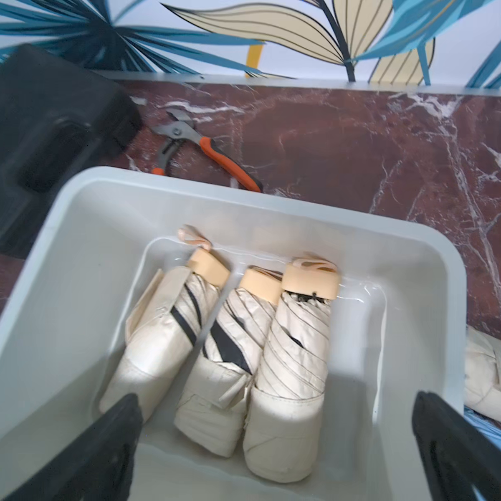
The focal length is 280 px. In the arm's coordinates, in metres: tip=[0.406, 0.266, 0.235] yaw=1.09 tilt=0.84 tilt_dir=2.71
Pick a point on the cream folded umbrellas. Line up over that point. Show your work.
Cream folded umbrellas: pixel (292, 346)
Where the gripper would land: (290, 382)
Offset right in the picture ≈ 0.002 m
Offset up in the picture ≈ 0.027 m
Picture right, in the arm's axes = (cos(yaw), sin(yaw)) = (cos(1.09), sin(1.09)) = (0.462, 0.887)
Picture up, in the arm's axes = (-sin(yaw), cos(yaw)) = (-0.887, 0.462)
Move = offset right × picture right + offset up × picture up = 0.002 × (0.462, 0.887) + 0.027 × (-0.887, 0.462) = (-0.023, 0.014) m
New position = tip + move = (0.406, 0.266) + (-0.023, 0.014) = (0.383, 0.280) m
Length of the move = √((-0.023)² + 0.014²) = 0.027 m
Lined up before the move (within 0.02 m)? 0.027 ≥ 0.02, so no
